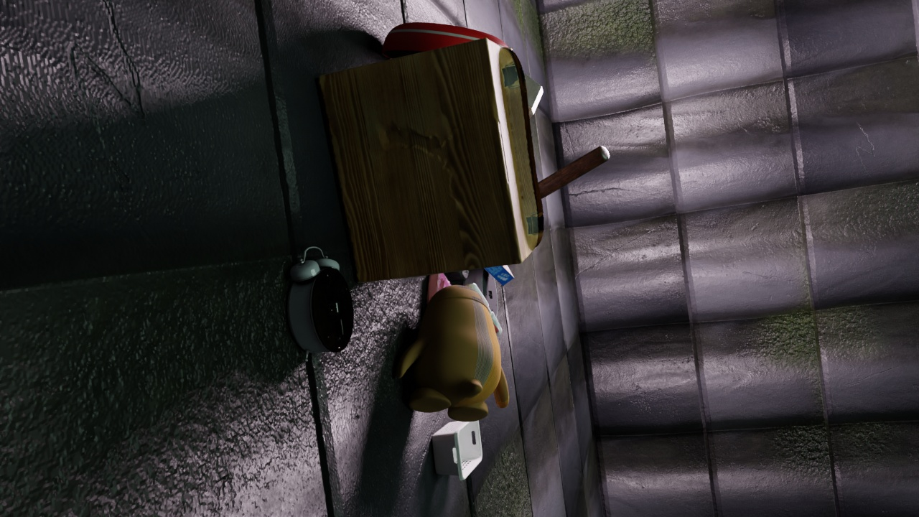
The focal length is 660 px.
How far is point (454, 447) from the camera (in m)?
1.08
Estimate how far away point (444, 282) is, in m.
1.15
